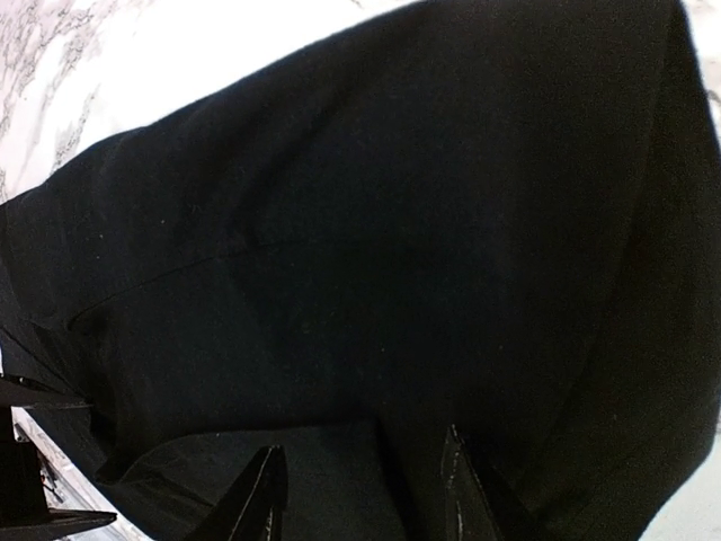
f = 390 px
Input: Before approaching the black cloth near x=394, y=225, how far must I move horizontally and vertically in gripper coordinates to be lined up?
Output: right by 0.010 meters; up by 0.055 meters
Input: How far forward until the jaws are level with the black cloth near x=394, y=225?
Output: 0.030 meters
